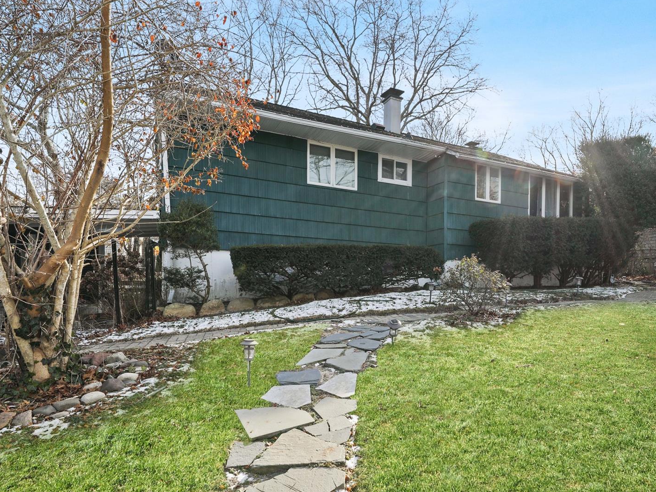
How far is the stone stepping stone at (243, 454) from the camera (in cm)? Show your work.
Edge pixels: (225, 466), (265, 443)
Actual size: about 31.7 cm
Size in the image = sqrt((265 - 225)^2 + (466 - 443)^2) = 46 px
Focal length: about 420 px
Distance = focal length * actual size / size in the image = 420 * 31.7 / 46 = 289.4 cm
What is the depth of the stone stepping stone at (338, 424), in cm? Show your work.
Edge pixels: (328, 426), (353, 422)
Actual size: about 20.1 cm
Size in the image = sqrt((353 - 328)^2 + (426 - 422)^2) = 25 px
Distance = focal length * actual size / size in the image = 420 * 20.1 / 25 = 337.7 cm
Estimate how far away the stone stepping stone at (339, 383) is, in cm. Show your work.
Edge pixels: (317, 387), (356, 386)
Actual size: about 37.9 cm
Size in the image = sqrt((356 - 317)^2 + (387 - 386)^2) = 39 px
Distance = focal length * actual size / size in the image = 420 * 37.9 / 39 = 408.2 cm
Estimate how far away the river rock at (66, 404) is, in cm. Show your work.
Edge pixels: (54, 407), (80, 399)
Actual size: about 24.0 cm
Size in the image = sqrt((80 - 54)^2 + (407 - 399)^2) = 27 px
Distance = focal length * actual size / size in the image = 420 * 24.0 / 27 = 373.3 cm
